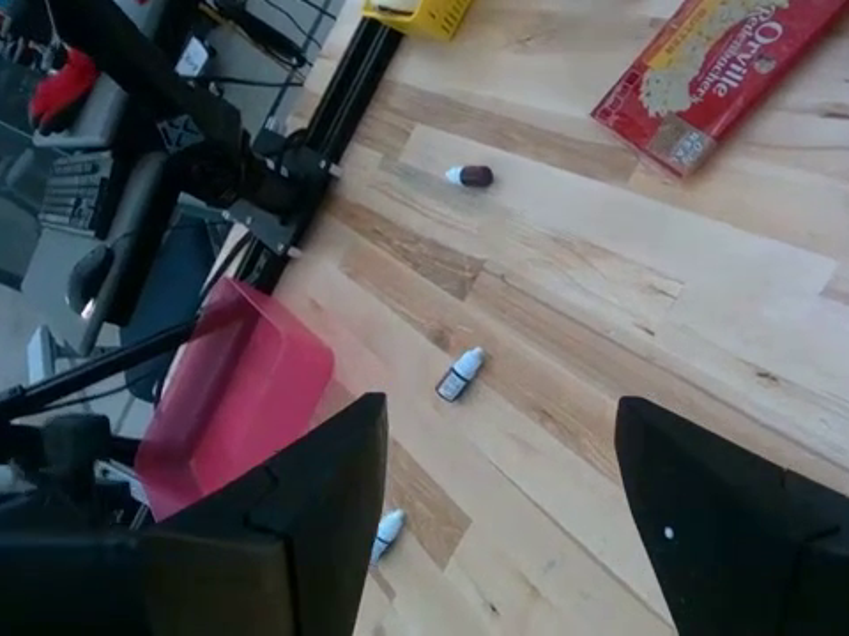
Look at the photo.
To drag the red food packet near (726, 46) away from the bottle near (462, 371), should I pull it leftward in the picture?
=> no
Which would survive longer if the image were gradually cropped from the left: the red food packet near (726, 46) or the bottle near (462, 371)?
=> the red food packet
